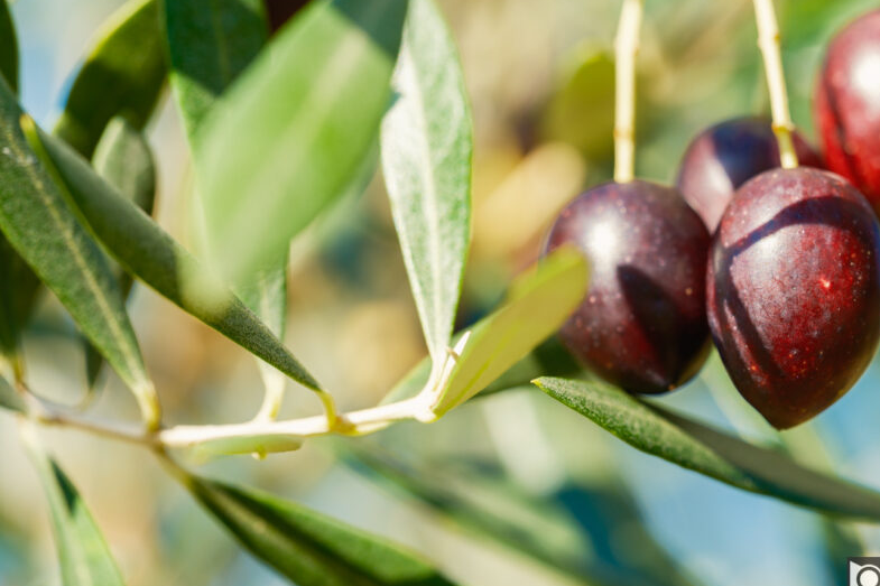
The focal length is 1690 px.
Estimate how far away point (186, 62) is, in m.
0.149
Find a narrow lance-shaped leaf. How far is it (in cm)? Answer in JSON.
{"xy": [728, 456], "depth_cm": 15.3}
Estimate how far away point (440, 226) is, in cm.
14.5
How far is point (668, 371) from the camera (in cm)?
15.1
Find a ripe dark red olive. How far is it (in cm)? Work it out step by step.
Location: (796, 290)
Endpoints: (789, 426), (804, 167)
Apparent span = √((804 - 789)² + (426 - 167)²) = 259 px
Actual span ≈ 2.2 cm
Distance = focal length · actual span / apparent span = 1690 · 2.2 / 259 = 14.4 cm
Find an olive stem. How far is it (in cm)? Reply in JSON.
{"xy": [766, 35], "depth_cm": 15.9}
